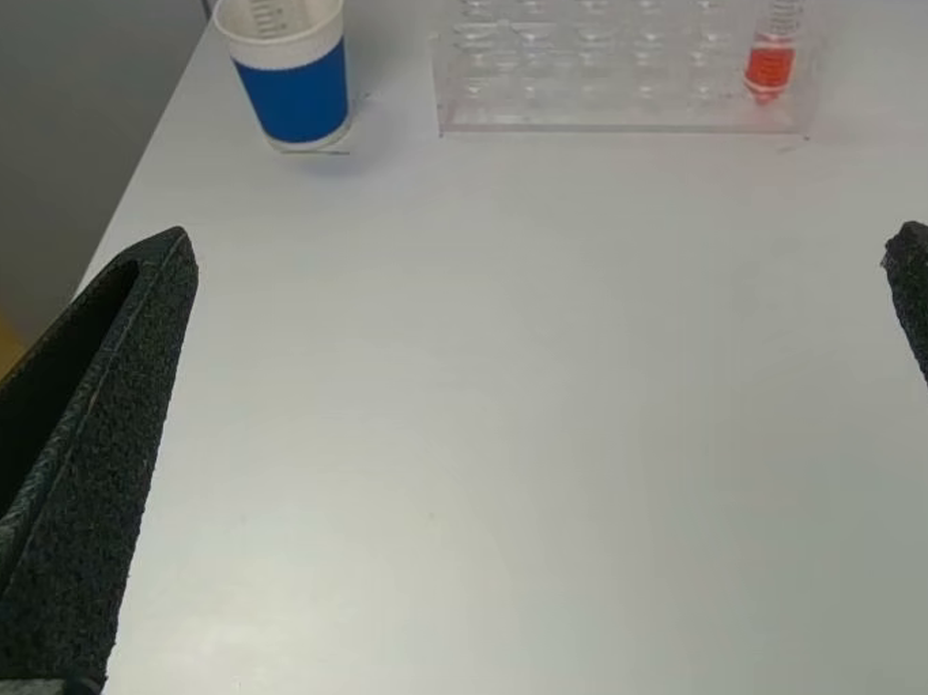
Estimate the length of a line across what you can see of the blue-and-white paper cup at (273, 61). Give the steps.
Real size ≈ 6.7 cm
Edge pixels: (234, 64), (344, 58)
Apparent size = sqrt((344 - 234)^2 + (64 - 58)^2) = 110 px
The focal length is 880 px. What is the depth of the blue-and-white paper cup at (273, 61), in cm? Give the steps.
Depth = focal length * real size / apparent size = 880 * 6.7 / 110 = 53.6 cm
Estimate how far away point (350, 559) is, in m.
0.390
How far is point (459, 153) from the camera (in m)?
0.575
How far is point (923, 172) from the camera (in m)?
0.536
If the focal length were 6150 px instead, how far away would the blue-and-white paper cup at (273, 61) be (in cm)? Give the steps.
Depth = focal length * real size / apparent size = 6150 * 6.7 / 110 = 374.6 cm
